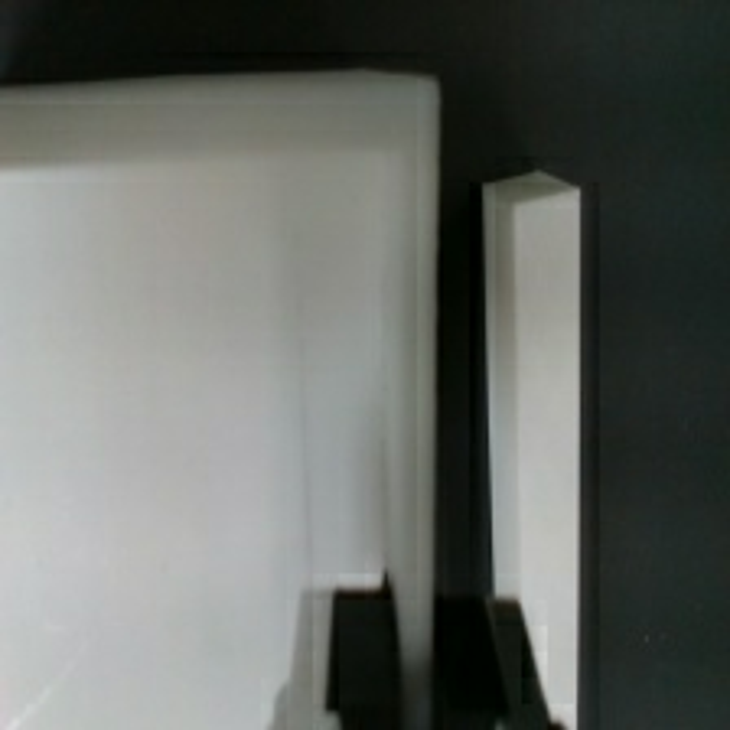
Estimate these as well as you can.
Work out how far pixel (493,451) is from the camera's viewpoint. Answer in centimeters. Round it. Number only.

20

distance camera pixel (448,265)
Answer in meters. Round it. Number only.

0.18

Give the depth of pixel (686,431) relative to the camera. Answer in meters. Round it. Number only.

0.21

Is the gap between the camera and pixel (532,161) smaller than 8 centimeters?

no

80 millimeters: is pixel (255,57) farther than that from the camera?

yes

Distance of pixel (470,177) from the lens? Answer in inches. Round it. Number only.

7

